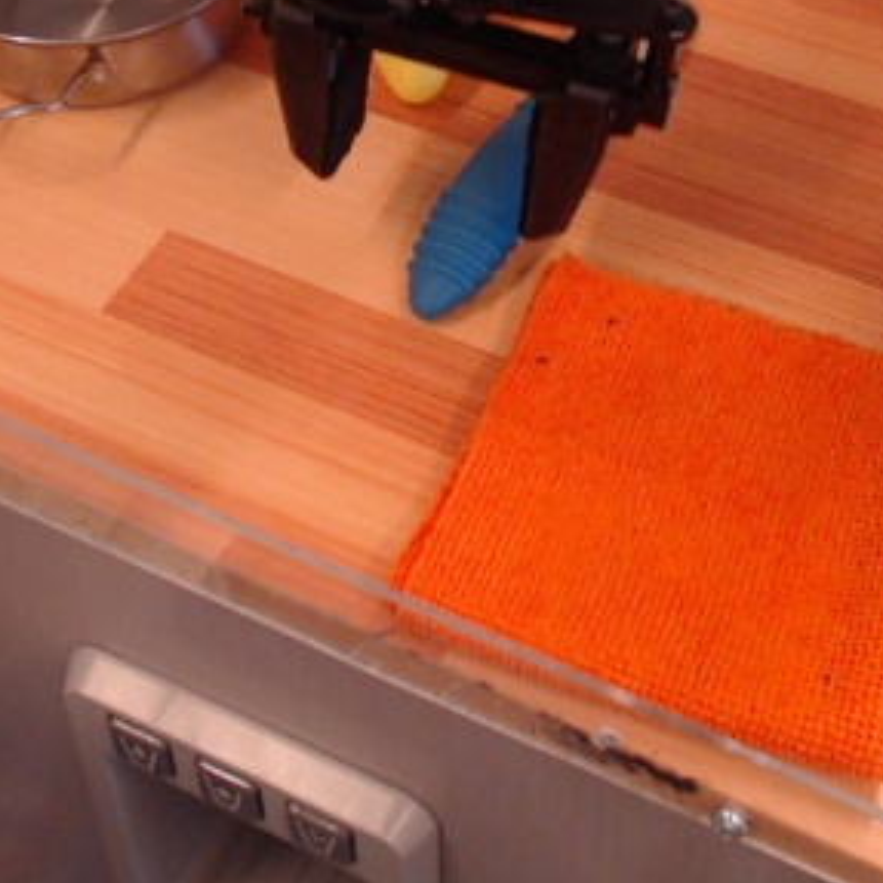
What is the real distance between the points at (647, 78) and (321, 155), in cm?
8.2
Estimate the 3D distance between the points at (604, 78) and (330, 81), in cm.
6.5
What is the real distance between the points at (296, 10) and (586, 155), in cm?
7.2
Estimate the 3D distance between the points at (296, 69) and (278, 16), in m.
0.01
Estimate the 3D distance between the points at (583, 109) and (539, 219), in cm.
3.8
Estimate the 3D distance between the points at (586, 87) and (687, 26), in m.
0.03
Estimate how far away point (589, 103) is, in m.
0.40
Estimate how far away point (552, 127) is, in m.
0.41
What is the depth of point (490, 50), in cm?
41.6
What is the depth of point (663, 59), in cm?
40.5
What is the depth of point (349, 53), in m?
0.44
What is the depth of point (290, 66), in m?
0.42
